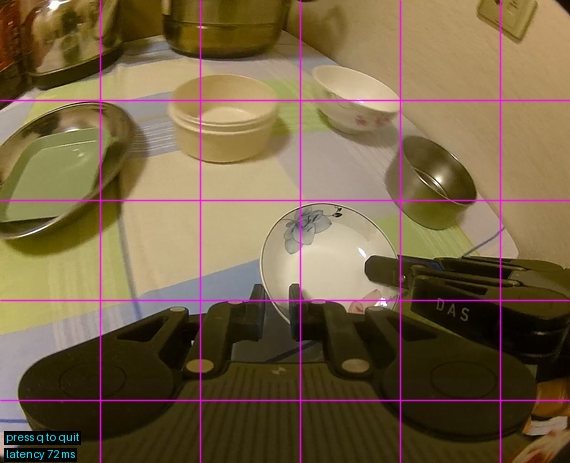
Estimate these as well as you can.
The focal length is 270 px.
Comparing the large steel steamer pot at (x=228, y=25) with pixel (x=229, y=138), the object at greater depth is the large steel steamer pot at (x=228, y=25).
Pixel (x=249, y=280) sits 0.20 metres from the camera.
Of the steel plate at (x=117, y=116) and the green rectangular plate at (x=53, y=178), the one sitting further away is the steel plate.
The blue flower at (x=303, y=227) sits 0.21 metres from the camera.
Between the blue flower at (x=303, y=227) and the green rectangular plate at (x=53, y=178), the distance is 0.27 metres.
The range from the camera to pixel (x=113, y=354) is 0.06 metres.
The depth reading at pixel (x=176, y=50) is 0.44 metres.
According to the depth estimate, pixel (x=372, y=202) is 0.27 metres from the camera.
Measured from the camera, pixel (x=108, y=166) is 0.22 metres away.
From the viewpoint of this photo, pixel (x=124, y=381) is 0.05 metres away.
